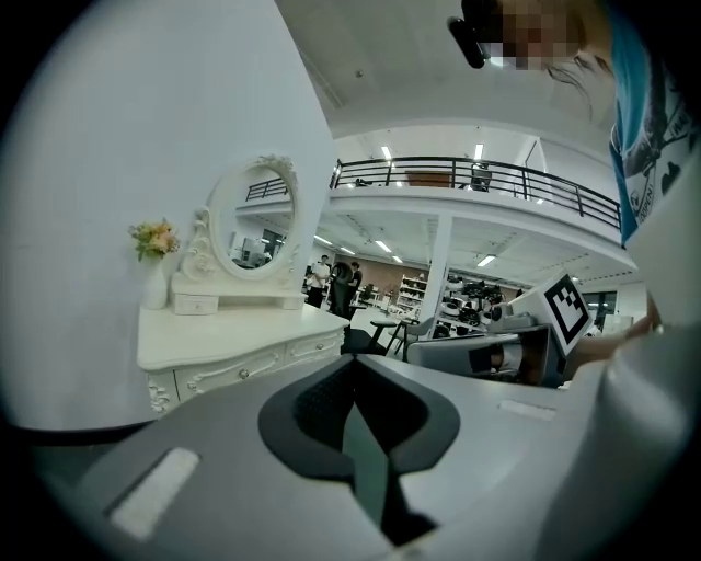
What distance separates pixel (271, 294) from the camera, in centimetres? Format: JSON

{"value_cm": 81.9}

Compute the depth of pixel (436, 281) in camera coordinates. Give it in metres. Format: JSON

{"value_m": 2.382}

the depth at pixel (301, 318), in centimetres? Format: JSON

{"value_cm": 85.2}

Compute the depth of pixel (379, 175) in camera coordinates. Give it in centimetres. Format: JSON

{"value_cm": 313.7}

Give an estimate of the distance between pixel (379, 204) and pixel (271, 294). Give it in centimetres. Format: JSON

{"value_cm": 271.9}

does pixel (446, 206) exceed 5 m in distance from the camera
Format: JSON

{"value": false}

